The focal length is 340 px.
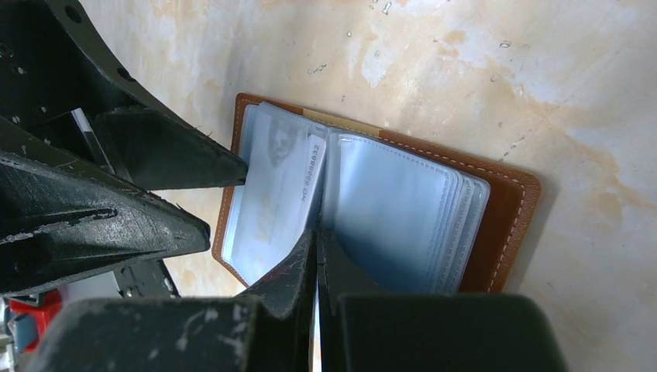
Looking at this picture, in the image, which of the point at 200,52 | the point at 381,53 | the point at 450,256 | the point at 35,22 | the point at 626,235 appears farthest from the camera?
the point at 200,52

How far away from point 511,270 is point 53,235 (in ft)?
0.544

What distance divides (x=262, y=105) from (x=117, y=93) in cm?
7.1

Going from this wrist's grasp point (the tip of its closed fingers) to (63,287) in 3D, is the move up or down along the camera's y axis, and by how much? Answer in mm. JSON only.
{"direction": "down", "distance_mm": 187}

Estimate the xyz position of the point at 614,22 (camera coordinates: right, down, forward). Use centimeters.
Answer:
(7.0, -4.0, 8.1)

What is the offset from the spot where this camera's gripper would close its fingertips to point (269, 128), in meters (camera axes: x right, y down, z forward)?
(-0.025, -0.050, 0.015)

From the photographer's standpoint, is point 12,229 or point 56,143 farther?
point 56,143

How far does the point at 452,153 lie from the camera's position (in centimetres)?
11.1

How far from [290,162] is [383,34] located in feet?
0.215

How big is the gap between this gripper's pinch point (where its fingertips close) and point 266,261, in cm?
3.8

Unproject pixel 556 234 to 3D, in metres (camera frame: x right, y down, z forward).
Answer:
(0.064, 0.013, 0.093)

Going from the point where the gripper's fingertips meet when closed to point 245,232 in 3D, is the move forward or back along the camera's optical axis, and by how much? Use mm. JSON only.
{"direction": "forward", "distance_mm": 33}

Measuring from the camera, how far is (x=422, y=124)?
11.8 cm

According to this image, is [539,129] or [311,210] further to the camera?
[311,210]

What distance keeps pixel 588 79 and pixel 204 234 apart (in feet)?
0.434

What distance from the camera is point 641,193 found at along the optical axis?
80 millimetres

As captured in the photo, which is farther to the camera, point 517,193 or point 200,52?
point 200,52

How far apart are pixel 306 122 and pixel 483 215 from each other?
81mm

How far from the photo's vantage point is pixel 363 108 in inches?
5.32

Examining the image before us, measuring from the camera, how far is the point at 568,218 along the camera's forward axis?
0.298 feet

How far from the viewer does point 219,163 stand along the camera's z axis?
0.178 m

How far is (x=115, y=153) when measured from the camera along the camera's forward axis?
0.179 meters

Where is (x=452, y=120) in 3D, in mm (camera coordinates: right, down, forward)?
(41, -22, 111)

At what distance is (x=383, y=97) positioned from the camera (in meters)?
0.128

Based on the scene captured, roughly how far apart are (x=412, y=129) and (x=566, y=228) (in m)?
0.056

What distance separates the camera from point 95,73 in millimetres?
159

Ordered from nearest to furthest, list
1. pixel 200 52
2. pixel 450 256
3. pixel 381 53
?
pixel 450 256, pixel 381 53, pixel 200 52
